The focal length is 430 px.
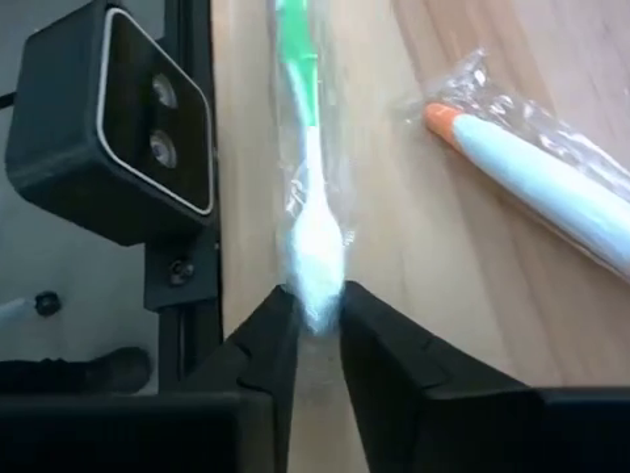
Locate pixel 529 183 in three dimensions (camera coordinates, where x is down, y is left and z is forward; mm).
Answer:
(-12, -50, 102)

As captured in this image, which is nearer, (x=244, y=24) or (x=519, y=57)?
(x=519, y=57)

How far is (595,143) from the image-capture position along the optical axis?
0.105m

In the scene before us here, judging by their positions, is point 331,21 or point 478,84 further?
point 331,21

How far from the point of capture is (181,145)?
0.122 metres

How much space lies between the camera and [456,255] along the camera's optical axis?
0.112 meters

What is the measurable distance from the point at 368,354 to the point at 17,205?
1.493 meters

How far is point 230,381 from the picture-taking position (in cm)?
6.1

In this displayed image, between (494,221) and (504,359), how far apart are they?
0.034 meters

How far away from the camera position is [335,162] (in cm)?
12.4

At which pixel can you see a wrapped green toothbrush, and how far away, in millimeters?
(302, 158), 122 millimeters

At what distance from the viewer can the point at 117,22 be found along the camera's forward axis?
106 millimetres

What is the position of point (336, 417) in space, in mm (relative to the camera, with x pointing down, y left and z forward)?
(45, -5, 107)

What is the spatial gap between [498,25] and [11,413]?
13.6 centimetres

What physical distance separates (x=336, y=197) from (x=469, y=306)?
4.5cm

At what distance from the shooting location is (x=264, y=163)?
138 mm

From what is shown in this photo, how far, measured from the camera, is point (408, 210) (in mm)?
119

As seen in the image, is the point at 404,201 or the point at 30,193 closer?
the point at 30,193
